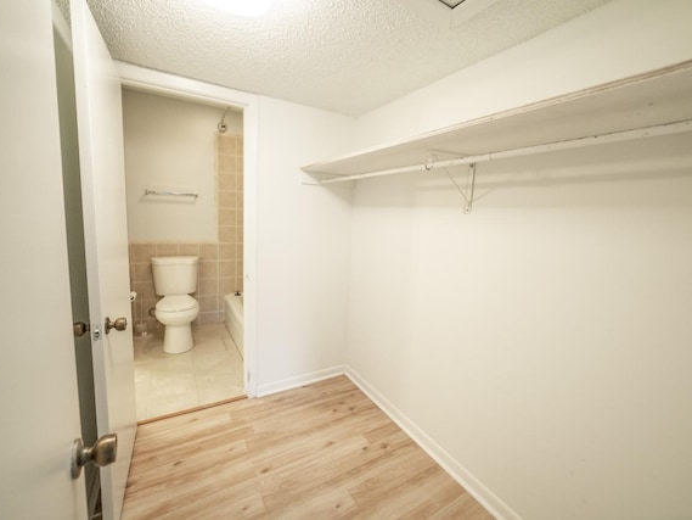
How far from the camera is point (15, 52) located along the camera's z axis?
464mm

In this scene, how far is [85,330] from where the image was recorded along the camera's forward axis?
1.14 m

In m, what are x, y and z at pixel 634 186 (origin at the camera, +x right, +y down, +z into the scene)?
(0.97, -0.25, 0.98)

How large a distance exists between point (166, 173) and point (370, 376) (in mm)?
2801

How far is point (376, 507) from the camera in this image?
144cm

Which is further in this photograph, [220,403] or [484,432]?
[220,403]

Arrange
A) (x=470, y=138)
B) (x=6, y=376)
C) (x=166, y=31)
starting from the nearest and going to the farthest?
(x=6, y=376), (x=470, y=138), (x=166, y=31)

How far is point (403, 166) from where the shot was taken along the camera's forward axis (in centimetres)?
175

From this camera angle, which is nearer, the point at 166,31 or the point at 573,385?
the point at 573,385

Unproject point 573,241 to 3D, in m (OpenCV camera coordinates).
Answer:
(0.89, -0.07, 1.13)

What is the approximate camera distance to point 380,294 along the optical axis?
2.21 meters

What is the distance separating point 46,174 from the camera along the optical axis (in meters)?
0.55

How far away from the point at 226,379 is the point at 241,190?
6.66 ft

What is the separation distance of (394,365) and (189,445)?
1357 mm

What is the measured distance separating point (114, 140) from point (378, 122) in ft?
5.20

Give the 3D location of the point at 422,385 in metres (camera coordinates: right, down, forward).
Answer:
(0.49, 0.79, 1.86)

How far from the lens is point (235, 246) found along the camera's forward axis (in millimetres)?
3482

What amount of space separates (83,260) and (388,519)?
1.84 m

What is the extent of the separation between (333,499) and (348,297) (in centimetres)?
140

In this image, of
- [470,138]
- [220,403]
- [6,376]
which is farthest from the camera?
[220,403]

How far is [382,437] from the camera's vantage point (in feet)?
6.20

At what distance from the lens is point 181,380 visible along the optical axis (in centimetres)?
240

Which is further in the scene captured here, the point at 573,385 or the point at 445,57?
the point at 445,57
